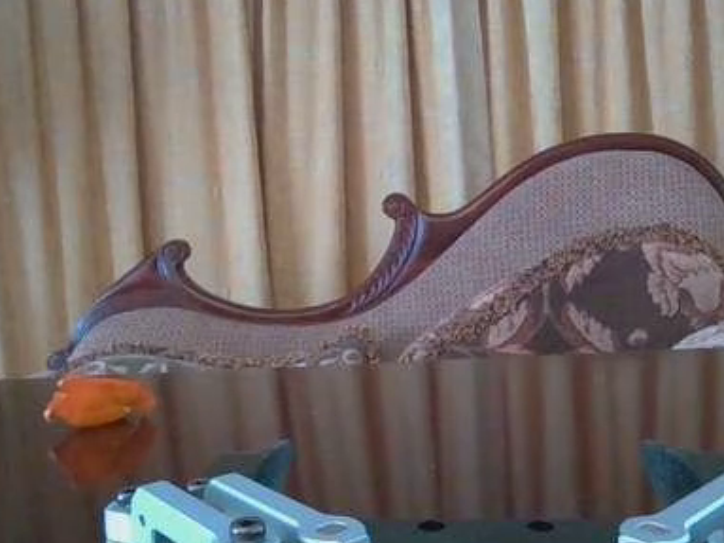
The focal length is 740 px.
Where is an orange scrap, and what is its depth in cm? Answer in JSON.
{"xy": [99, 400], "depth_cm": 45.4}
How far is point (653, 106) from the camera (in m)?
2.246
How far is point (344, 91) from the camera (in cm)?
227.5
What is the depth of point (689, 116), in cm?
223.1
